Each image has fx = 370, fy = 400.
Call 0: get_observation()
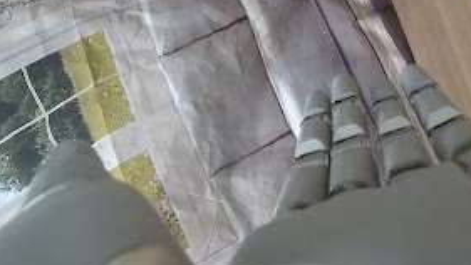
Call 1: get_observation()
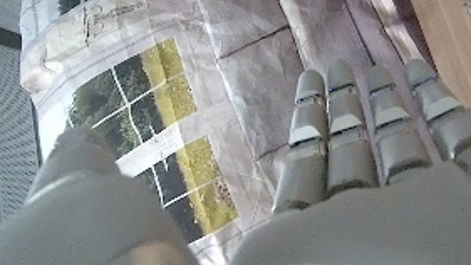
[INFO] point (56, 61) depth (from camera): 32.1 inches
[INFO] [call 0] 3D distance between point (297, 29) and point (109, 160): 13.1 inches
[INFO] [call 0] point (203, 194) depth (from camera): 22.9 inches
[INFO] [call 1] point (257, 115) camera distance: 26.6 inches
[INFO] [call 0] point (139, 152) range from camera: 22.6 inches
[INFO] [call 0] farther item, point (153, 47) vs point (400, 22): point (153, 47)
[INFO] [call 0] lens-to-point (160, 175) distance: 22.5 inches
